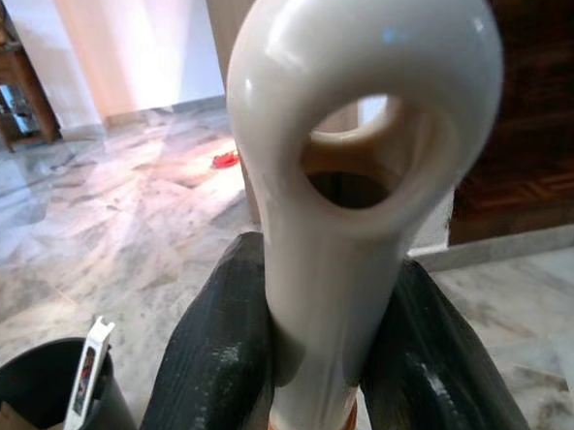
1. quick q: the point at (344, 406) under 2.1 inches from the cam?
no
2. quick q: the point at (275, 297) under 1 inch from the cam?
no
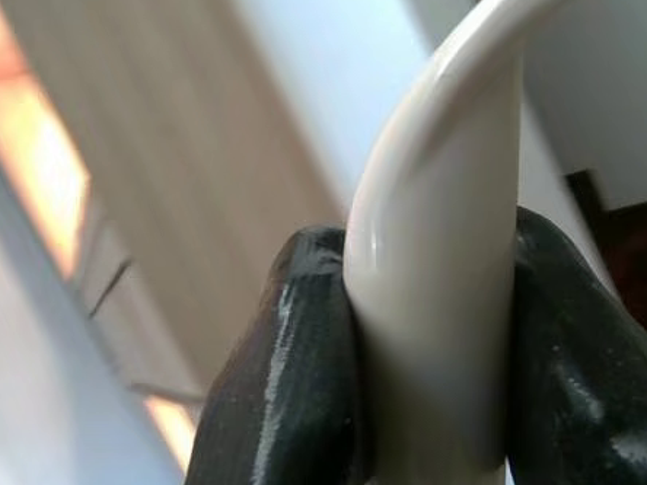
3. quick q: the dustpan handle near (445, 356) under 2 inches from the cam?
no
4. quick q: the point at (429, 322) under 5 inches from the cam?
yes
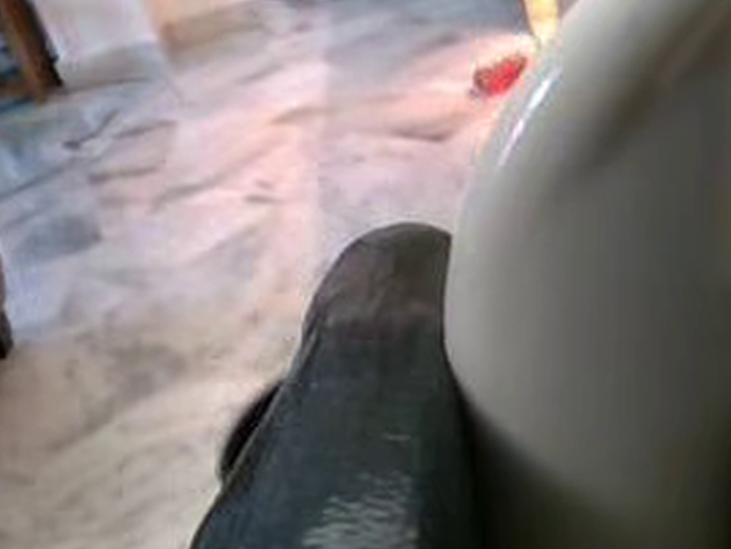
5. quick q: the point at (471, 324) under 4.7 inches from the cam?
yes
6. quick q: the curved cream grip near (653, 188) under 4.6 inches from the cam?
yes
